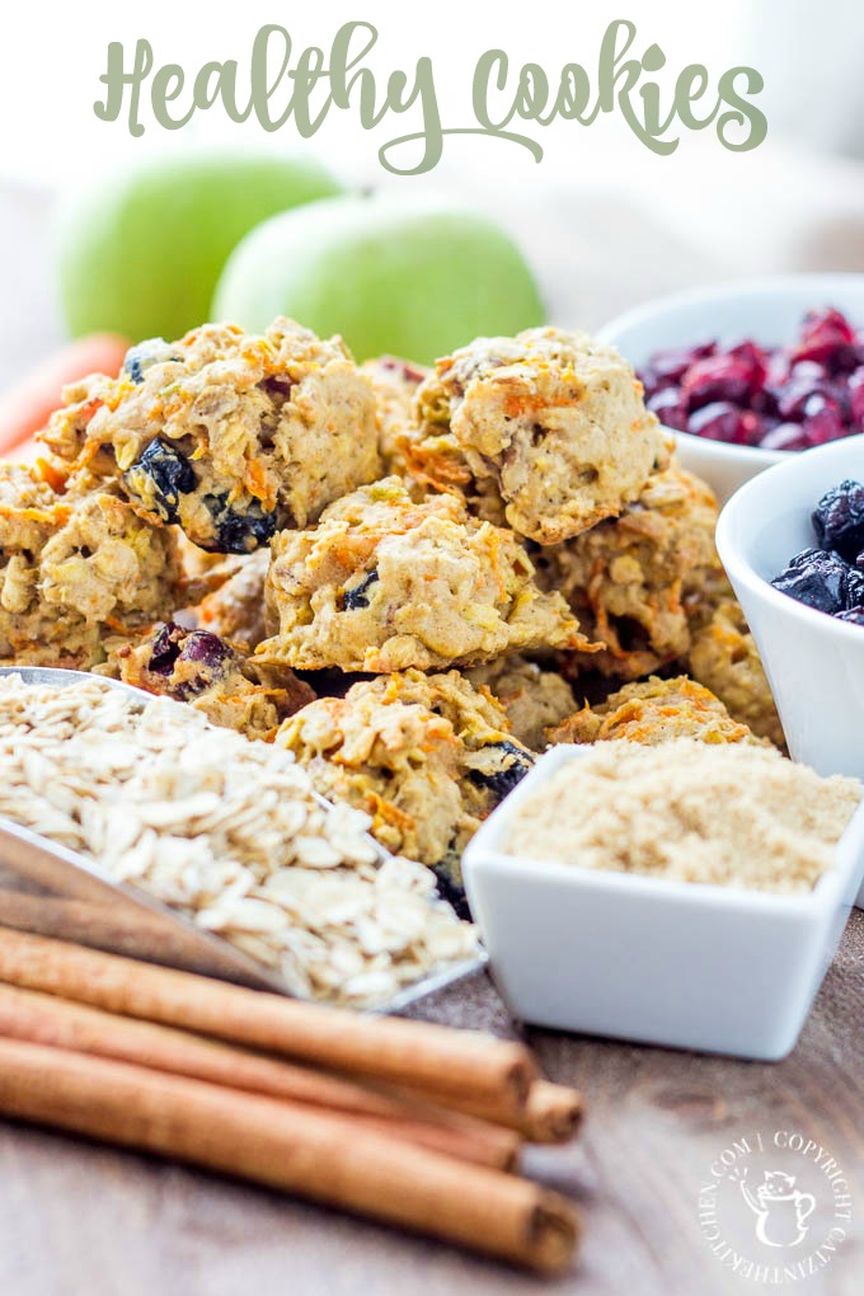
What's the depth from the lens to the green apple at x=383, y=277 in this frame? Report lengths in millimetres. roughly 579 millimetres
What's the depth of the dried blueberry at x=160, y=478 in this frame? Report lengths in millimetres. roughly 380 millimetres
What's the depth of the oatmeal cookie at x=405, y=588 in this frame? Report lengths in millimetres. roughly 368 millimetres
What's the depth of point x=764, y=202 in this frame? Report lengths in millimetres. roughly 752 millimetres
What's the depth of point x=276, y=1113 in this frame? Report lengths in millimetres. roughly 313 millimetres
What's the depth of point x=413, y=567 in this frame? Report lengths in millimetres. roughly 367 millimetres
